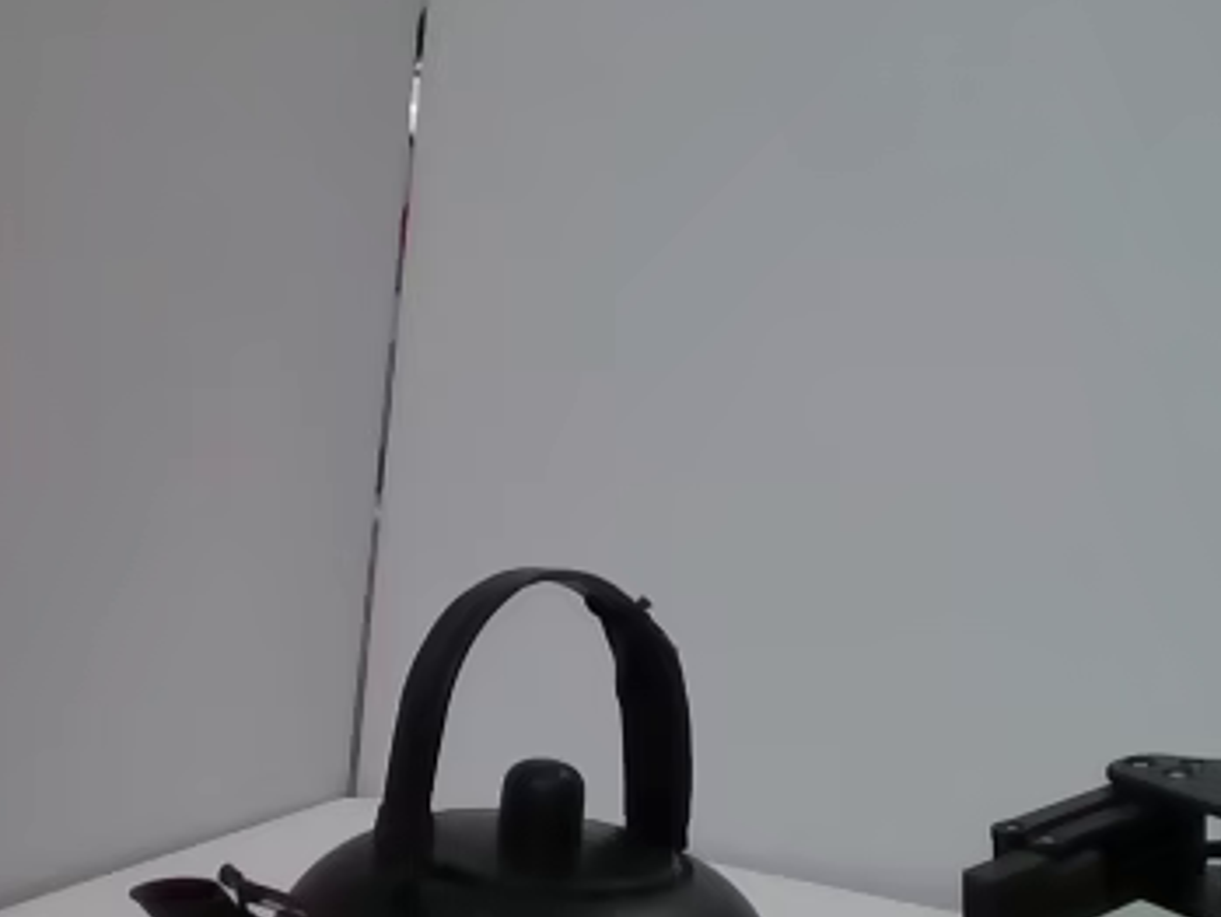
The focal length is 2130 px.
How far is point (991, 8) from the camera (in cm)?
79.9
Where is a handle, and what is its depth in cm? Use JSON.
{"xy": [652, 684], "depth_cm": 54.1}
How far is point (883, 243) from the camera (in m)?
0.827
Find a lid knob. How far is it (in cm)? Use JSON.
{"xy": [540, 799], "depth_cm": 51.4}
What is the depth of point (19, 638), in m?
0.709
